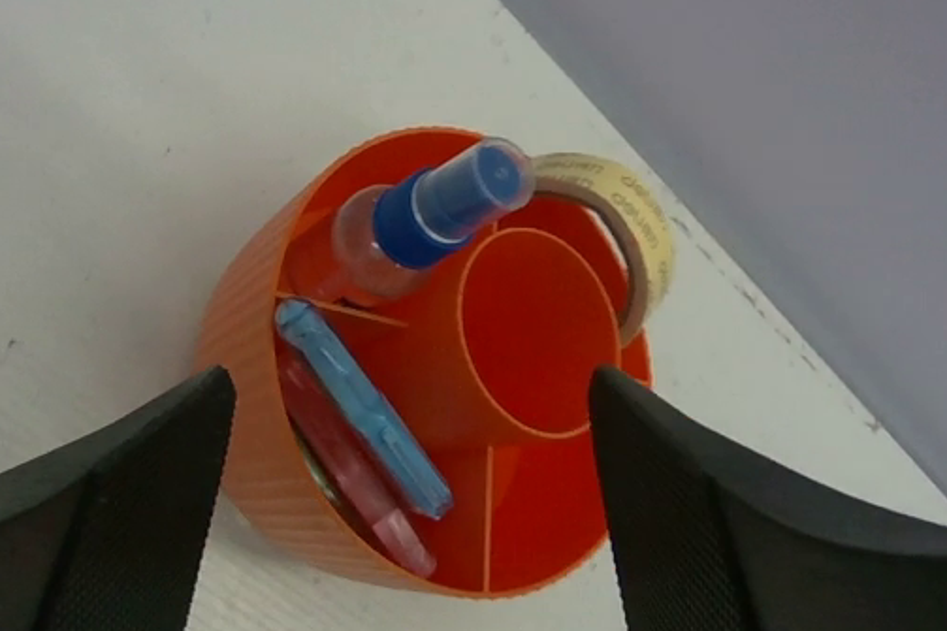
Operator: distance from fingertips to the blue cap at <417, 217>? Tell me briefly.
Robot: Approximately 0.052 m.
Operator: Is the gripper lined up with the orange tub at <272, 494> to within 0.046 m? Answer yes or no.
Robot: no
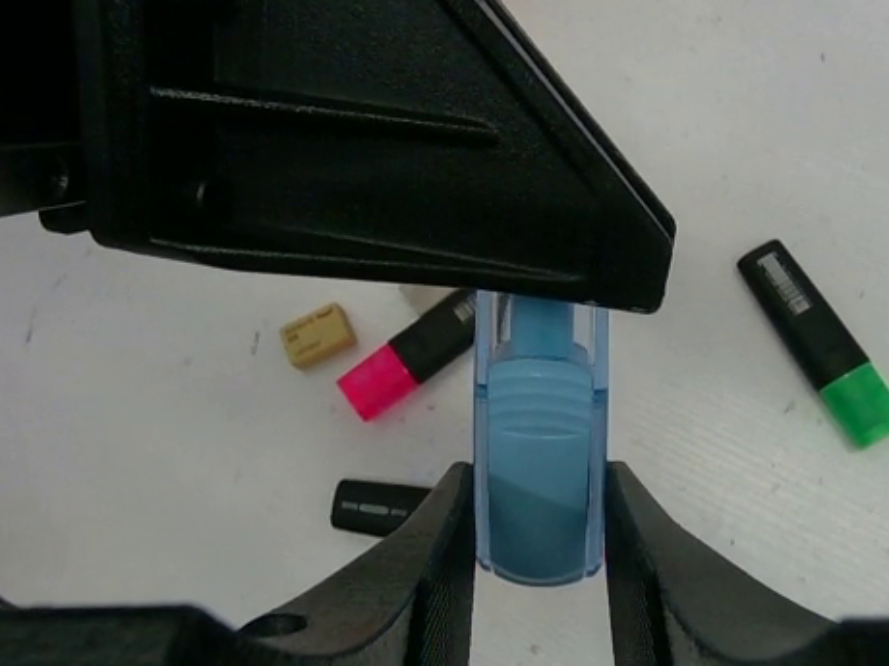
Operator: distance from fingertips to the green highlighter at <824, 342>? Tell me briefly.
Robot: Approximately 0.232 m.
